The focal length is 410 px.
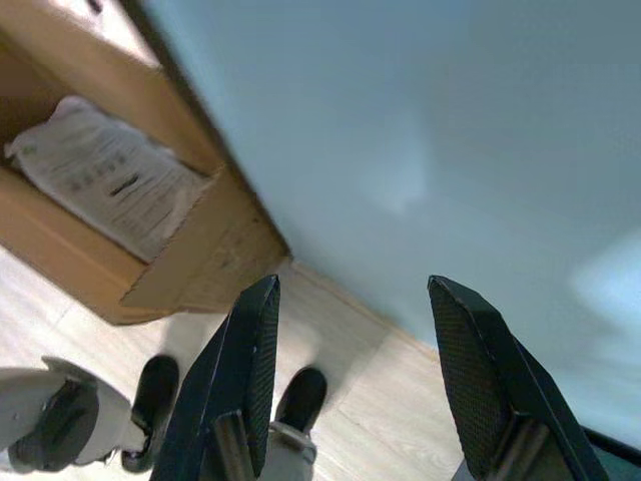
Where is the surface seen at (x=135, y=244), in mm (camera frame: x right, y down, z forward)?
(-261, 8, 580)

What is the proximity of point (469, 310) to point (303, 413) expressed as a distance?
560mm

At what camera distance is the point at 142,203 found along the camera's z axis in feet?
1.99

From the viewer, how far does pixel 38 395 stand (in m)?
0.32

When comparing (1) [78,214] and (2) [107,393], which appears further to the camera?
(1) [78,214]

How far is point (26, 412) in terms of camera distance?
1.021ft

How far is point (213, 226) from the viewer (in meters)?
0.42

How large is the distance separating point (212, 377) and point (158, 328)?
681 millimetres

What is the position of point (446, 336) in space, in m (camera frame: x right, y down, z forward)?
(0.031, 0.024, 0.098)

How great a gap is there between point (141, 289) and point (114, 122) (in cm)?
39.3

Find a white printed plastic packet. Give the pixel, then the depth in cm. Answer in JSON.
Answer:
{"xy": [105, 175], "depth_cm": 61.8}

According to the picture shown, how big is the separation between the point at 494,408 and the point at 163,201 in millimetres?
611

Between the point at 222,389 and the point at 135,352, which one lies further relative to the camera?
the point at 135,352

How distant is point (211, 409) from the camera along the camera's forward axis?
67 millimetres

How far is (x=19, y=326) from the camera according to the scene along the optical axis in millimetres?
705

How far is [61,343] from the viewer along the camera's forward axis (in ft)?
2.28

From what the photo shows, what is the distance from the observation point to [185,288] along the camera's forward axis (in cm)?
44.8

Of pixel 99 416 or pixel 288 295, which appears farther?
pixel 288 295
